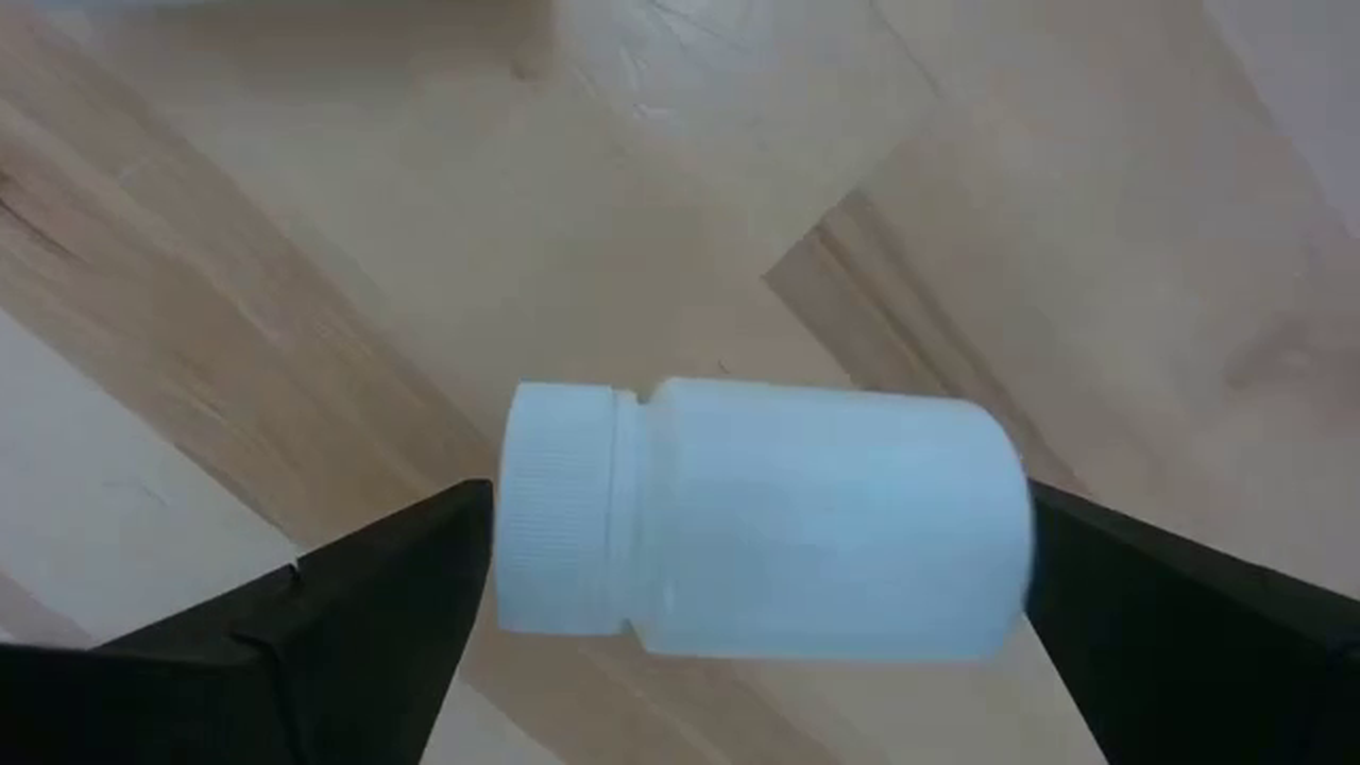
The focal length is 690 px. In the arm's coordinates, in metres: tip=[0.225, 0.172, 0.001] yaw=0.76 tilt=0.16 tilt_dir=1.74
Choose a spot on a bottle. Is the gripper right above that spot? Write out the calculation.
Bottle: pixel (766, 521)
Where the gripper would land: (750, 503)
Error right in the image ≈ -0.003 m
Error up in the image ≈ 0.007 m (measured parallel to the ground, though from here the point appears below the landing spot)
Image right, in the arm's axes = (cos(yaw), sin(yaw)) = (cos(0.76), sin(0.76)) = (0.725, 0.689)
Image up, in the arm's axes = (-sin(yaw), cos(yaw)) = (-0.689, 0.725)
Move = error right · image right + error up · image up = -0.003 · (0.725, 0.689) + 0.007 · (-0.689, 0.725) = (-0.007, 0.003) m
Goal = tip + move = (0.225, 0.172) + (-0.007, 0.003) = (0.218, 0.175) m
Length of the move = √((-0.007)² + 0.003²) = 0.008 m
Lined up (within 0.02 m)? 0.008 < 0.02, so yes
